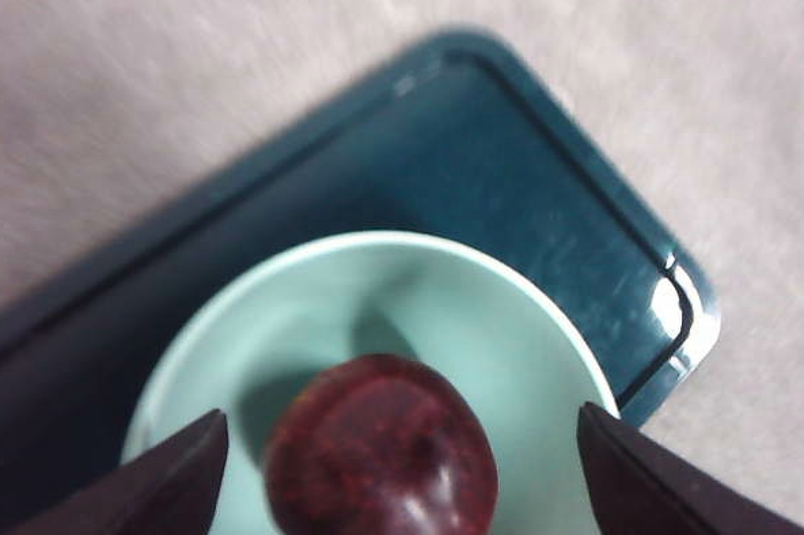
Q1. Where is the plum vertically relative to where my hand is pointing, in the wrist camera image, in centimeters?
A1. down: 2.6

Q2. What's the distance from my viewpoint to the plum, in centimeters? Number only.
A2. 14.7

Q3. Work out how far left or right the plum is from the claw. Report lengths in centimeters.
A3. left: 0.7

